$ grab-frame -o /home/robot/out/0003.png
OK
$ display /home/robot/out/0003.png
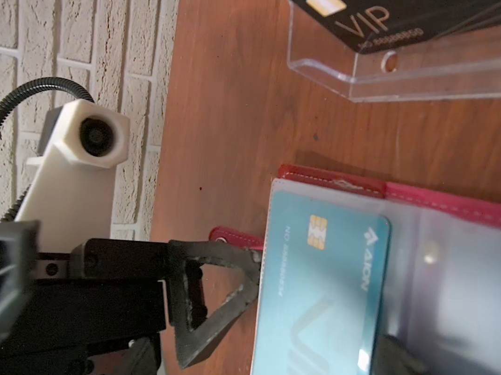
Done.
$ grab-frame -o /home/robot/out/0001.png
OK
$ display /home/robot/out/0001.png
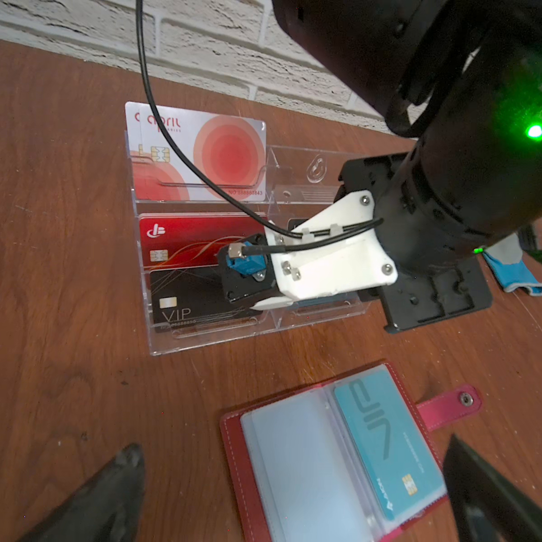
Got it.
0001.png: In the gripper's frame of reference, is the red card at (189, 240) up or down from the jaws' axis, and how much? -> 0.7 inches up
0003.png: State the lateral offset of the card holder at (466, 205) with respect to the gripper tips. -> 2.1 inches to the right
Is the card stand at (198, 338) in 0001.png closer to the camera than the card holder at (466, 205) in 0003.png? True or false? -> false
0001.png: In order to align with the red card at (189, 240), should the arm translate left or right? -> left
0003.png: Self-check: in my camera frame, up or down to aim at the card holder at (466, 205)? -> up
